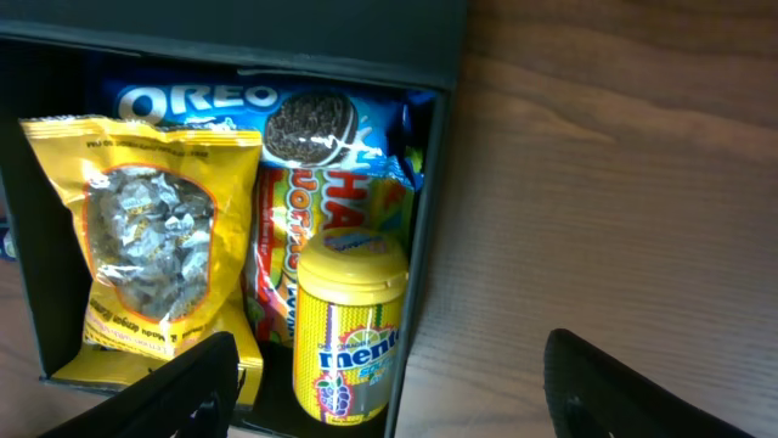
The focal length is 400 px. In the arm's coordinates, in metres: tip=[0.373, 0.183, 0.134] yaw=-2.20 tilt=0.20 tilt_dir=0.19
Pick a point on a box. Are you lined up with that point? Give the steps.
Box: pixel (384, 43)
Where the gripper would land: (410, 258)
Gap right in the picture ≈ -0.010 m
Gap up in the picture ≈ 0.079 m
Picture right, in the arm's axes = (cos(yaw), sin(yaw)) = (cos(-2.20), sin(-2.20)) = (-0.589, -0.808)
Picture up, in the arm's axes = (-sin(yaw), cos(yaw)) = (0.808, -0.589)
Move = gap right · picture right + gap up · picture up = -0.010 · (-0.589, -0.808) + 0.079 · (0.808, -0.589) = (0.070, -0.038) m
New position = tip + move = (0.373, 0.183) + (0.070, -0.038) = (0.443, 0.145) m
Distance to move = √(0.070² + (-0.038)²) = 0.080 m
Lined up (within 0.02 m)? 0.080 ≥ 0.02, so no
